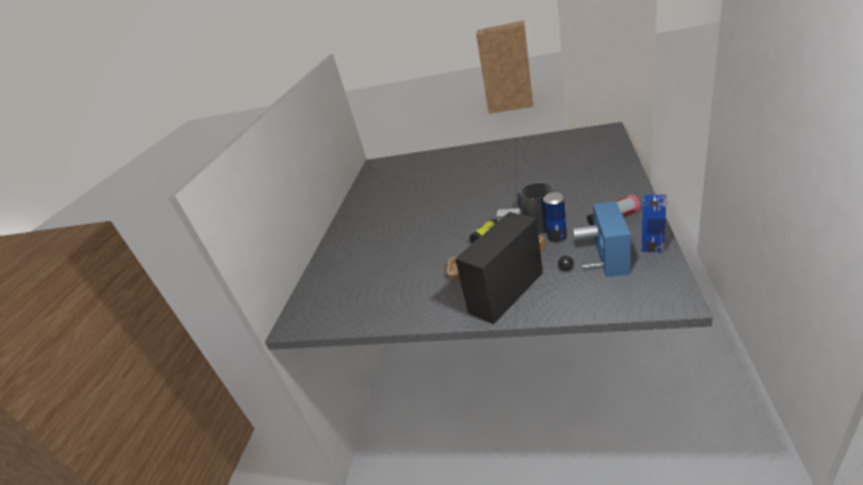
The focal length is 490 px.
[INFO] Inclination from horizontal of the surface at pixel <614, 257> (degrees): 90
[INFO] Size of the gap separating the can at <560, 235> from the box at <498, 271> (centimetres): 12.2
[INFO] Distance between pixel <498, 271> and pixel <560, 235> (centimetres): 31.6
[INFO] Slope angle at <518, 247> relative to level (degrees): 89
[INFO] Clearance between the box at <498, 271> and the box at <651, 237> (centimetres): 25.2
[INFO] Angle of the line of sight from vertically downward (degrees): 57
